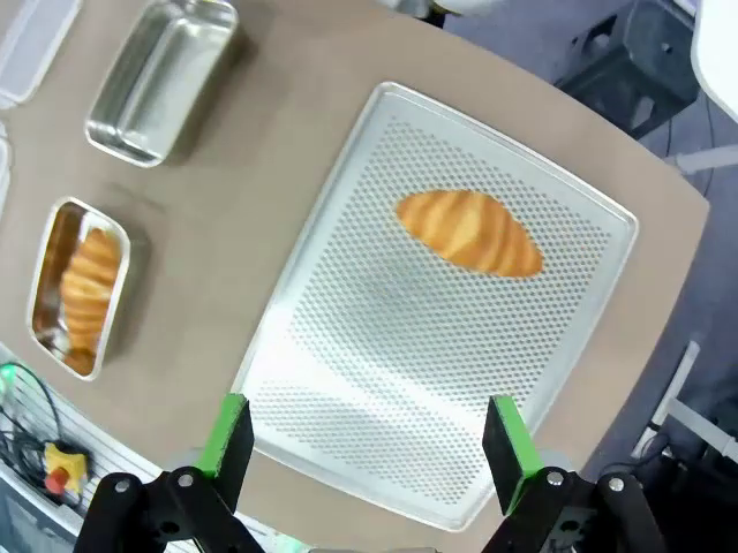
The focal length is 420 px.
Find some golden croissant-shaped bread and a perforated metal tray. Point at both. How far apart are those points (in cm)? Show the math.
Golden croissant-shaped bread: pixel (465, 225), depth ≈ 34.7 cm
Perforated metal tray: pixel (383, 348), depth ≈ 41.4 cm
Offset across the image ≈ 13.3 cm
Depth offset = 41.4 - 34.7 = 6.7 cm
Total distance = sqrt(offset across the image^2 + depth offset^2) = sqrt(13.3^2 + 6.7^2) = 14.9 cm
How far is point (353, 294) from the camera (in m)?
0.409
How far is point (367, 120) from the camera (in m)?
0.387
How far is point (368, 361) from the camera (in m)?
0.416
